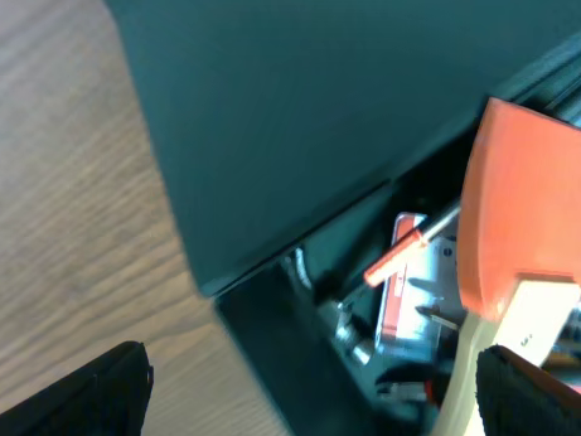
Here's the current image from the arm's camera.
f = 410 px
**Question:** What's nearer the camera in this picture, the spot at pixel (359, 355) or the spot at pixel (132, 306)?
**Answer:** the spot at pixel (359, 355)

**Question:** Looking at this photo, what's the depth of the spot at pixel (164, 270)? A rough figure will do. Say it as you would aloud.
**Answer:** twenty-four centimetres

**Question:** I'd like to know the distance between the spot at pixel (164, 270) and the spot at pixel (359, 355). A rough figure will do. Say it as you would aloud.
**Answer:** twelve centimetres

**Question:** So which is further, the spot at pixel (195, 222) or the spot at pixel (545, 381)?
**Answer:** the spot at pixel (195, 222)

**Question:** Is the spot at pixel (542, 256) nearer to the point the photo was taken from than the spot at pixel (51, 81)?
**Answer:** yes

